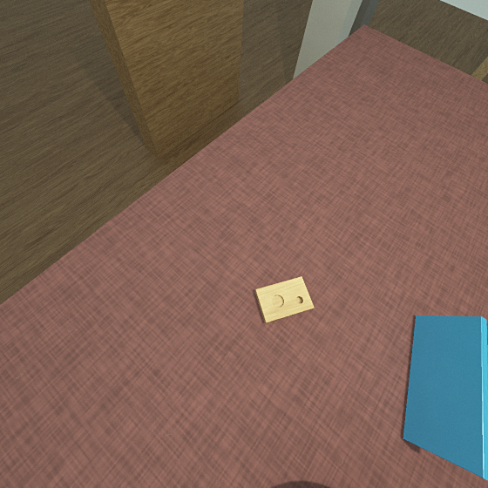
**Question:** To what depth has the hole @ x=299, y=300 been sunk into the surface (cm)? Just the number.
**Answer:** 0.8

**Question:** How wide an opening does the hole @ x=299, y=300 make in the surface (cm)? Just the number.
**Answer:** 1.0

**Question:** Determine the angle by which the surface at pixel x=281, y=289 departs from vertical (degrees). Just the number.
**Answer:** 90

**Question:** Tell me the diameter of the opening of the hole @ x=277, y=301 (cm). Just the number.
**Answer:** 1.6

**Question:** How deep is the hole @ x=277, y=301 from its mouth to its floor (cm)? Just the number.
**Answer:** 0.4

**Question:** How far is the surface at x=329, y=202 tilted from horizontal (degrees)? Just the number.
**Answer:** 0

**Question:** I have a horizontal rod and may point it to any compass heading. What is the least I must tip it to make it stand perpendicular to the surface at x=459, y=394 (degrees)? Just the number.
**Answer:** 20

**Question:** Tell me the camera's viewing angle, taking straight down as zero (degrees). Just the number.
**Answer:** 24

